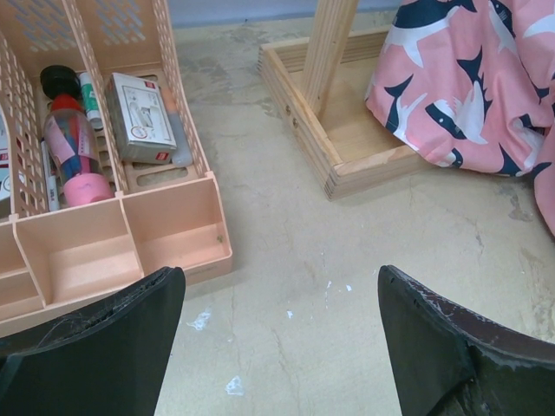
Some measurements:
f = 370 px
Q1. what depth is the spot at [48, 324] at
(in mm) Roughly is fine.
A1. 89 millimeters from the camera.

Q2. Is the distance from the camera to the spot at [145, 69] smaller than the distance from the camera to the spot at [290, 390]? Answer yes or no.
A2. No.

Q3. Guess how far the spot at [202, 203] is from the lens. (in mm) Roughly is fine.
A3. Depth: 375 millimeters.

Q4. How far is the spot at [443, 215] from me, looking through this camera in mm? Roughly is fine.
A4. 463 millimeters, roughly.

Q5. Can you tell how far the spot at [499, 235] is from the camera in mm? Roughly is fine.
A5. Close to 457 millimeters.

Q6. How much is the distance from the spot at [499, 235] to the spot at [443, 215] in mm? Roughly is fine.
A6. Somewhere around 75 millimeters.

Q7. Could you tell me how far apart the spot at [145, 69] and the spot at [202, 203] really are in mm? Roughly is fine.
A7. That's roughly 252 millimeters.

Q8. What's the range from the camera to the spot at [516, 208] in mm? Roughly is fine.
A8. It's 482 millimeters away.

